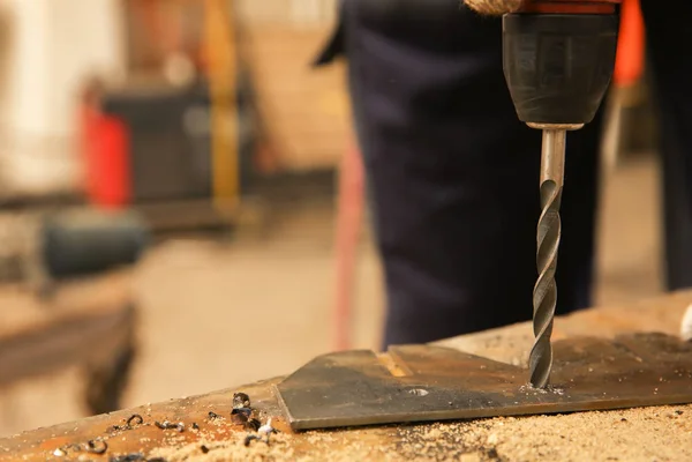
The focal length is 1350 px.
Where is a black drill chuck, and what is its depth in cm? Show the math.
Location: (558, 65)
Endpoints: (517, 112), (603, 14)
Apparent size = √((603 − 517)² + (112 − 14)²) = 130 px
Physical size ≈ 4.9 cm
Distance from the camera = focal length × physical size ÷ apparent size = 1350 × 4.9 ÷ 130 = 50.9 cm
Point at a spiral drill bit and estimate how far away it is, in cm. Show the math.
Location: (548, 248)
Endpoints: (539, 387), (555, 126)
Apparent size = √((555 − 539)² + (387 − 126)²) = 261 px
Physical size ≈ 10.2 cm
Distance from the camera = focal length × physical size ÷ apparent size = 1350 × 10.2 ÷ 261 = 52.8 cm
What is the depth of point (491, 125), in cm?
67.7
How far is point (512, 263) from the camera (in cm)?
69.3
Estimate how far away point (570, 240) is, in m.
0.694
